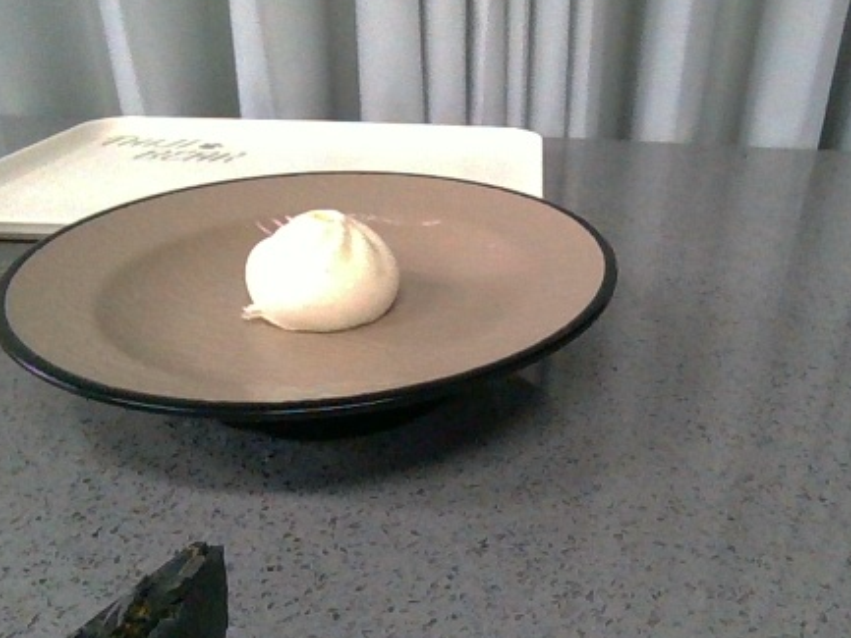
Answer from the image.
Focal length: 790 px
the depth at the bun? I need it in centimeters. 28.4 centimetres
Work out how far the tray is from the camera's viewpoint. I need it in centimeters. 55.5 centimetres
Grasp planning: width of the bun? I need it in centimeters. 5.8 centimetres
